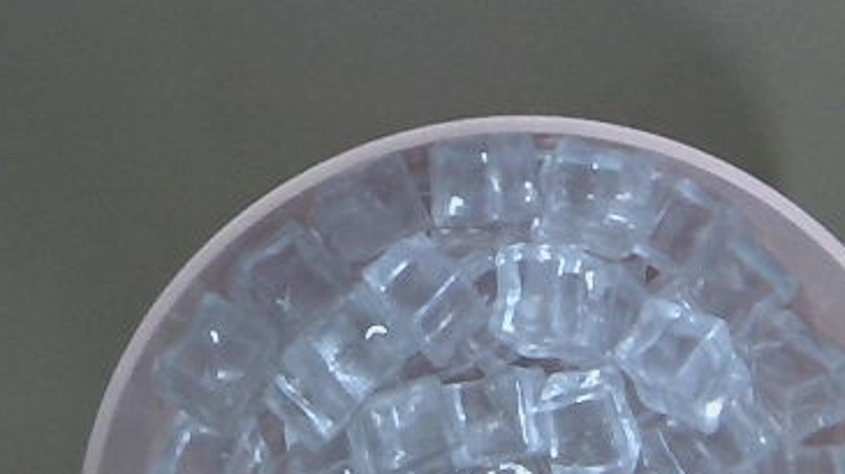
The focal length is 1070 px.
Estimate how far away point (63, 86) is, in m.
0.329
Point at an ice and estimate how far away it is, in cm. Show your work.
Position in the image: (684, 364)
Endpoints: (633, 330), (738, 397)
Span in the image = √((738 − 633)² + (397 − 330)²) = 125 px
True span ≈ 2.9 cm
Depth = focal length × true span / span in the image = 1070 × 2.9 / 125 = 24.8 cm
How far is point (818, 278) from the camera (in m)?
0.251
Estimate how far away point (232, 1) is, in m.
0.325
